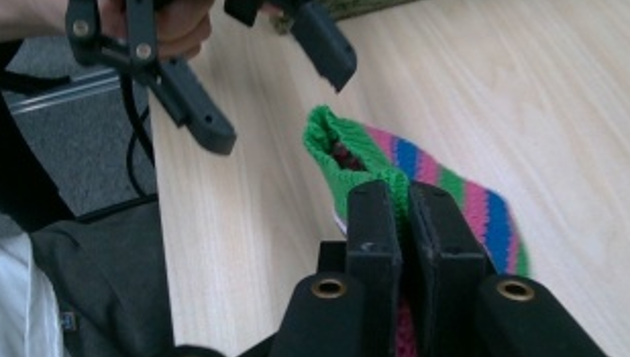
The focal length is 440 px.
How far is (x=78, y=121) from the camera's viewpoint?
4.026 feet

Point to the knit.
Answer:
(478, 213)

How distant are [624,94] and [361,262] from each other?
0.296 meters

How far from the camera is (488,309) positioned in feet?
0.210

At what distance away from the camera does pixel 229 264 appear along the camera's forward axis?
26.3 centimetres

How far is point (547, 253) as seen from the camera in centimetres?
23.6

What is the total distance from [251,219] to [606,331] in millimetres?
204

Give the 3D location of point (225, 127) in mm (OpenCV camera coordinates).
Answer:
(-34, -20, 175)

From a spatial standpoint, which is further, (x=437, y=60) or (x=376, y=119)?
(x=437, y=60)

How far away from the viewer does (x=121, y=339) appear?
350 millimetres

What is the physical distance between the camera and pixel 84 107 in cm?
125.0

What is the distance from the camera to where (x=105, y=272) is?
0.372m

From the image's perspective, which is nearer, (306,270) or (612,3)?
(306,270)

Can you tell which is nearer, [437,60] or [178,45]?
[178,45]

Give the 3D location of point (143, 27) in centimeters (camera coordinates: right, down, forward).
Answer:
(-6.7, -5.9, 18.1)

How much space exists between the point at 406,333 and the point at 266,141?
0.228 m

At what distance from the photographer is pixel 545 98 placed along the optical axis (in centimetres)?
28.9

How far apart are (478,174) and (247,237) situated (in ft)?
0.480
